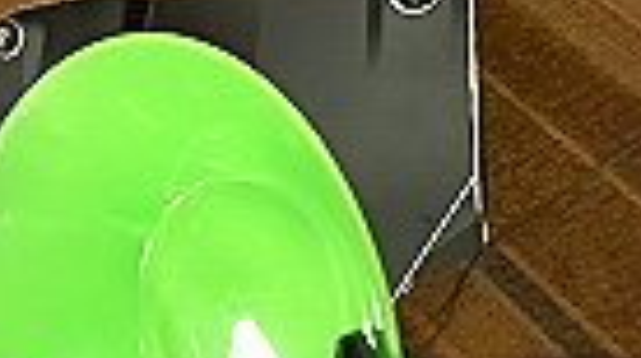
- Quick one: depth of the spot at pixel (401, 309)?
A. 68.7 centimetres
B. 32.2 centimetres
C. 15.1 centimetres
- A. 68.7 centimetres
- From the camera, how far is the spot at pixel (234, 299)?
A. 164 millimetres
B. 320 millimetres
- A. 164 millimetres
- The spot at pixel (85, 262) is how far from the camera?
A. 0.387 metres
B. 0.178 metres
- B. 0.178 metres
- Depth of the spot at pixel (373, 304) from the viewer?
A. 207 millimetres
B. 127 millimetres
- B. 127 millimetres
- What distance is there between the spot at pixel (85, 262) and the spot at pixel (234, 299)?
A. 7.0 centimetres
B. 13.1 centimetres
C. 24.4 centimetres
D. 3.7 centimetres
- A. 7.0 centimetres
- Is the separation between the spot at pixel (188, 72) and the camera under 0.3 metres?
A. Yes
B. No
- A. Yes
